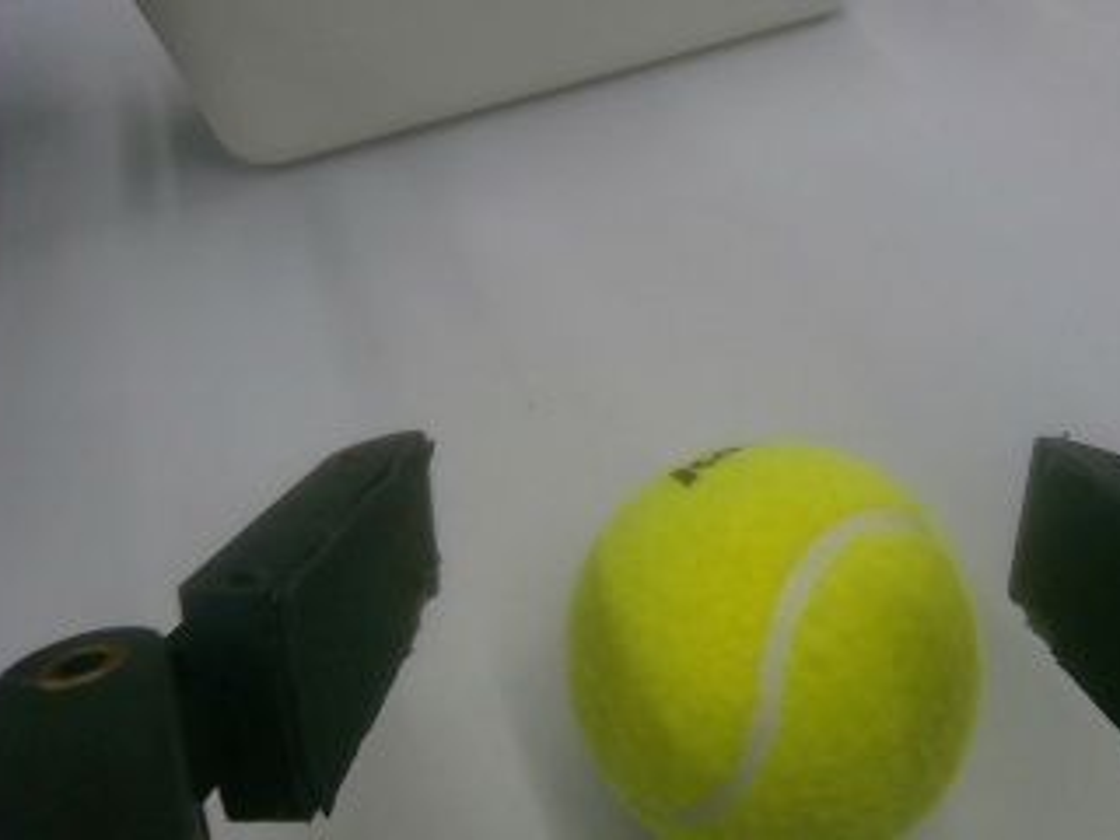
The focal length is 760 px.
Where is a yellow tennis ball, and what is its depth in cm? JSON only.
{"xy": [775, 642], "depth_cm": 9.6}
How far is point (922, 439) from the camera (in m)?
0.196
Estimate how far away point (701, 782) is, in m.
0.098
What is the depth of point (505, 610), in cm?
17.1
